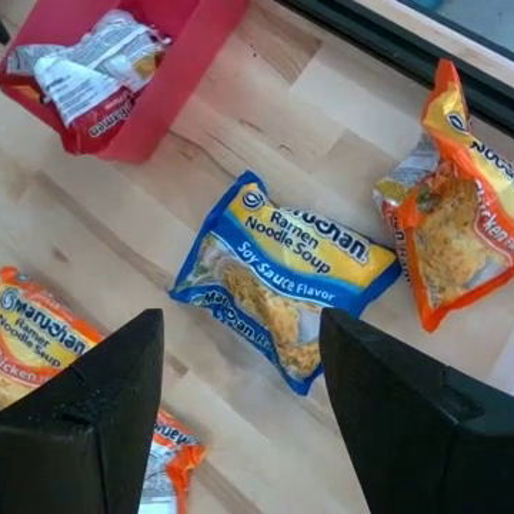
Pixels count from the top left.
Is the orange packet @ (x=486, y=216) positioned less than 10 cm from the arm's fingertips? no
